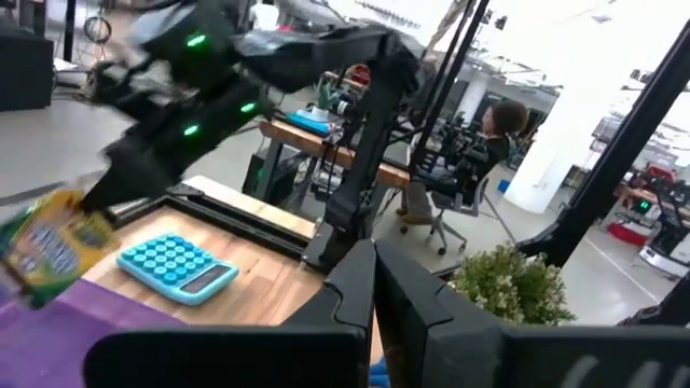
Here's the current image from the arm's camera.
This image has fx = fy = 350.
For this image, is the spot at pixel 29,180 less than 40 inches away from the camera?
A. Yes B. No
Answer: B
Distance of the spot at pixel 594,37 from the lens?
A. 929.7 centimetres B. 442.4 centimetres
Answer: B
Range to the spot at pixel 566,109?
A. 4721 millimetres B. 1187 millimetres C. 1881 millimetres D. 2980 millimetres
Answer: A
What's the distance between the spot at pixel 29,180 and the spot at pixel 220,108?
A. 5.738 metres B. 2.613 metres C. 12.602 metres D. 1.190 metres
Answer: B
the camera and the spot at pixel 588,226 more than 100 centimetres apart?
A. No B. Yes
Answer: A
